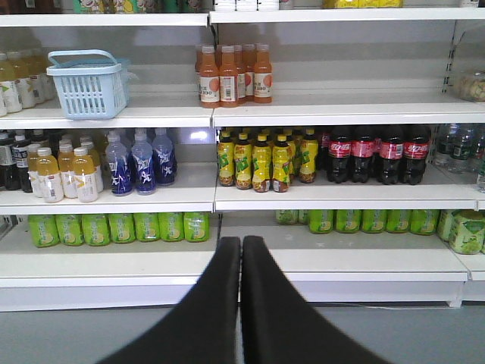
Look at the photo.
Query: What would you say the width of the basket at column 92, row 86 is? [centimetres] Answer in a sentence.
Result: In reality, the basket at column 92, row 86 is 21.9 centimeters wide.
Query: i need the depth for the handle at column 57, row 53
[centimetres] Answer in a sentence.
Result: Relative to the camera, the handle at column 57, row 53 sits at a depth of 105.3 centimeters.
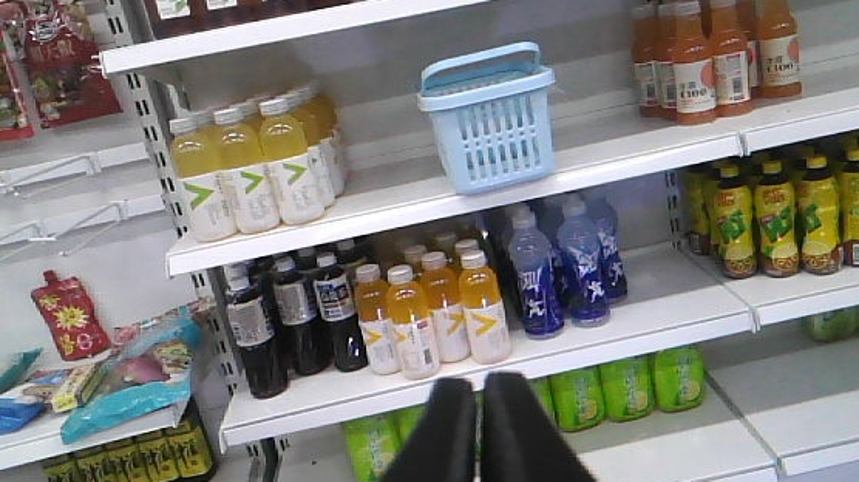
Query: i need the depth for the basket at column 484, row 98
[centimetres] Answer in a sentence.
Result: Relative to the camera, the basket at column 484, row 98 sits at a depth of 105.5 centimeters.
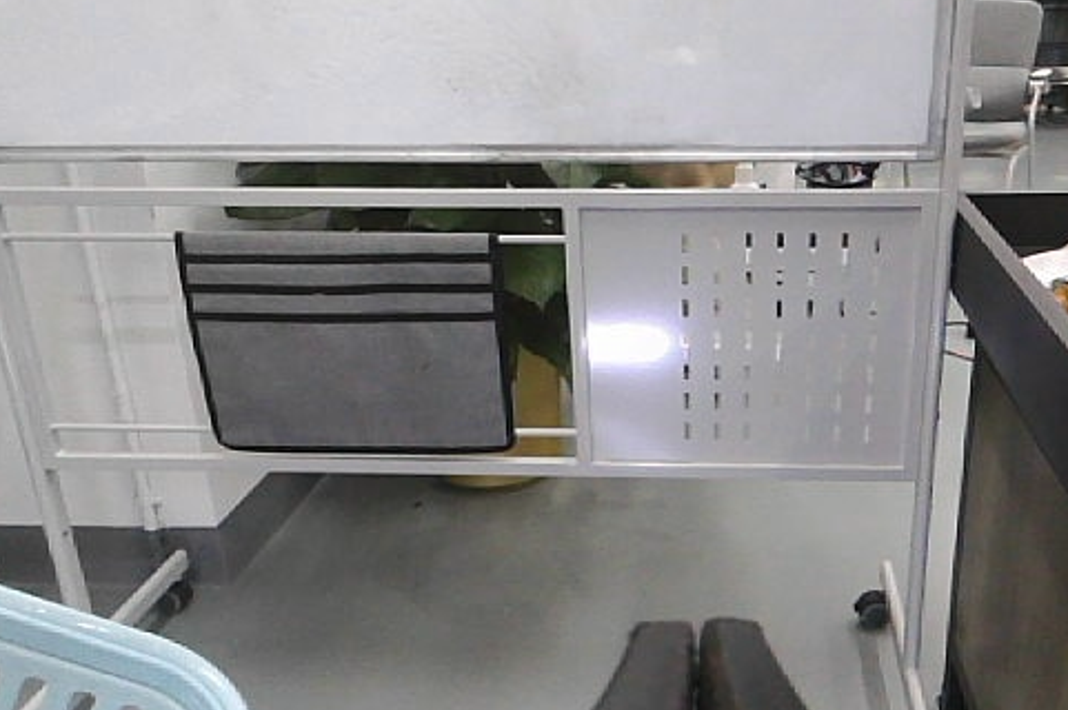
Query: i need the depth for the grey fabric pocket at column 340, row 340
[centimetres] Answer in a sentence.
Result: Relative to the camera, the grey fabric pocket at column 340, row 340 sits at a depth of 140.4 centimeters.
